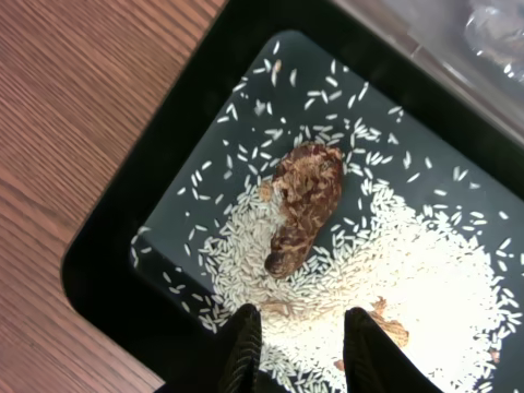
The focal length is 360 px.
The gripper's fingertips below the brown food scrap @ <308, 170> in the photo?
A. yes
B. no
A
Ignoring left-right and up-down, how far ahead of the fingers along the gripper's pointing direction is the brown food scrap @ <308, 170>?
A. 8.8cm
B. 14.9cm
A
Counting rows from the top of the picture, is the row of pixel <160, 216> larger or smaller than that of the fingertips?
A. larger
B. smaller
B
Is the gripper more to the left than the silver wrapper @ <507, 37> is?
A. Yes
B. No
A
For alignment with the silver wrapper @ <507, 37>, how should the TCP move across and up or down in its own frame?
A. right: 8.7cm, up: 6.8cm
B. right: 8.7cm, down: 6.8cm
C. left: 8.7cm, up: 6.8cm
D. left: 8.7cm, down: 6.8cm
A
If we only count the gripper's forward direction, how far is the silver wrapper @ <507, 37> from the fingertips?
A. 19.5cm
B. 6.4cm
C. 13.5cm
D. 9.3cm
D
